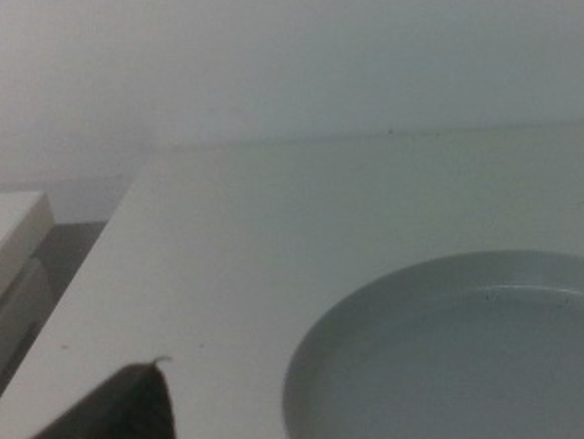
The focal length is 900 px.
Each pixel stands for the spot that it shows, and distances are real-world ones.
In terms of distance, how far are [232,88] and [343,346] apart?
0.272 m

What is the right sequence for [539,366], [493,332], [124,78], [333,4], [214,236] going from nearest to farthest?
[539,366] → [493,332] → [214,236] → [333,4] → [124,78]

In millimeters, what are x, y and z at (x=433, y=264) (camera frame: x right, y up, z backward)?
(68, -22, -433)

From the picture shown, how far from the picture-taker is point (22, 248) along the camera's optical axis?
1.903 ft

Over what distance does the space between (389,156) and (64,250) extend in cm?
24.0

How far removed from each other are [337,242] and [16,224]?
0.201m

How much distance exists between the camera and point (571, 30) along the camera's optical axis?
1.884 feet

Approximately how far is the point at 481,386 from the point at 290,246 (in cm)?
16.7

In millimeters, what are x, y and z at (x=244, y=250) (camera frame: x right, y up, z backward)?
(-26, -17, -514)

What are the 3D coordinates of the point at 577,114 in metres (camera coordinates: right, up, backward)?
(0.196, 0.072, -0.603)

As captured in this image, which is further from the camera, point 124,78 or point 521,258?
point 124,78

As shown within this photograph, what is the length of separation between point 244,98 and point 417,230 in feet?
0.599

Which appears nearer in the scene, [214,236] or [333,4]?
[214,236]

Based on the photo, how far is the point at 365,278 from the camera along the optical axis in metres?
0.470

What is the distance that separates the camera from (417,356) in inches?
15.72

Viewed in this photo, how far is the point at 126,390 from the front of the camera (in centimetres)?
11.0

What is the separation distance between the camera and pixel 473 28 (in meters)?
0.582

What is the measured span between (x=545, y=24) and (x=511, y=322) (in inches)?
9.80

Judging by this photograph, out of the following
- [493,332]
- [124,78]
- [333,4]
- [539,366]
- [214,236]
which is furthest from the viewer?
[124,78]

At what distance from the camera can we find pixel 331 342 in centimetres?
40.2

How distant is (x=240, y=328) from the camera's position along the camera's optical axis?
17.57 inches

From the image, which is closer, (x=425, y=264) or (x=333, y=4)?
(x=425, y=264)

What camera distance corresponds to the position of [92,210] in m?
0.687
